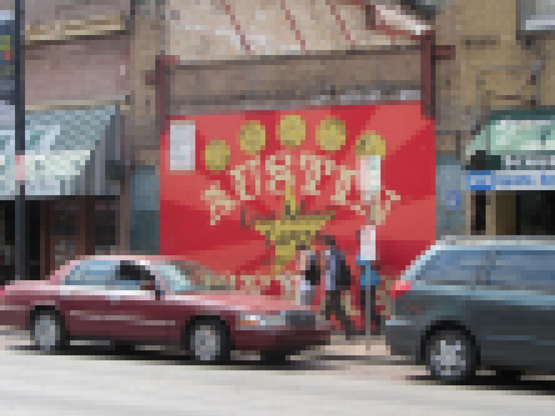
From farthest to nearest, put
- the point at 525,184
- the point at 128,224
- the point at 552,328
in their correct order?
the point at 128,224
the point at 525,184
the point at 552,328

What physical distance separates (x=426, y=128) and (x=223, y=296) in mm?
7088

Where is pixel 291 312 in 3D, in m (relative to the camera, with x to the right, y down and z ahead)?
(0.20, 1.44, 14.01)

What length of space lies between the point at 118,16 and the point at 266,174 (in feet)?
15.8

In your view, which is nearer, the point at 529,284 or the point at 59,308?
the point at 529,284

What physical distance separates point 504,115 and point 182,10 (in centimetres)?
720

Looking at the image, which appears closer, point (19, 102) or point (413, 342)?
point (413, 342)

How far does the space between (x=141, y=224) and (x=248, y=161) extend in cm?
283

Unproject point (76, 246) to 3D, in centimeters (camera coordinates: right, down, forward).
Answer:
(-446, 85, 2267)

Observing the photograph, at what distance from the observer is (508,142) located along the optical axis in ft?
59.8

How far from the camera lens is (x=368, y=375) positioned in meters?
13.5

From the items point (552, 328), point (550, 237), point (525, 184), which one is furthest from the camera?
point (525, 184)

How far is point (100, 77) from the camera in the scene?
22.3 metres

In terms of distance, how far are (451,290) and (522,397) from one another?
1.55 m

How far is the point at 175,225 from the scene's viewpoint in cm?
2155

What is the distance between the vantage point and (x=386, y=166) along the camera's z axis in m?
19.8

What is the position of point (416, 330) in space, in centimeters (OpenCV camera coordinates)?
(171, 150, 1254)

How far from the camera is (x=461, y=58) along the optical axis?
1920 cm

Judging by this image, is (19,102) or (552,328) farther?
(19,102)

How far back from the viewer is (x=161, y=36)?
21594 millimetres

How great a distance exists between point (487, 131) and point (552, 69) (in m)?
1.63

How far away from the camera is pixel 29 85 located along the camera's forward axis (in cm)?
2319

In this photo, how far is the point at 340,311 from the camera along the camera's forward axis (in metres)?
18.6
